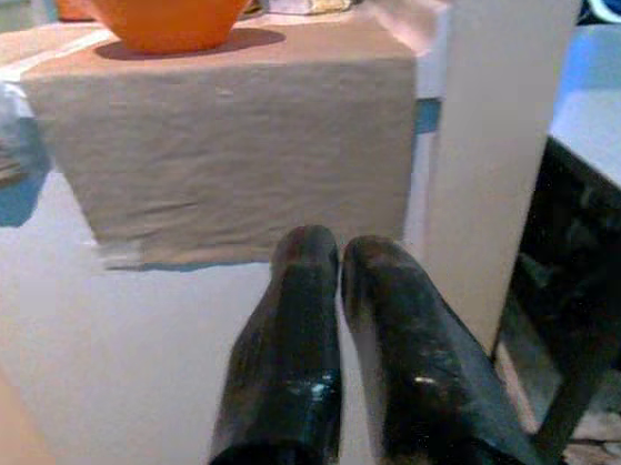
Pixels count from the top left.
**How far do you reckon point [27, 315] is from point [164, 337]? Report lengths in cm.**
Roughly 16.8 cm

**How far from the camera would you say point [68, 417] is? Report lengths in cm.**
Roughly 66.6 cm

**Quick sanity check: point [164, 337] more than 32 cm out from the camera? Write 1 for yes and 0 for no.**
1

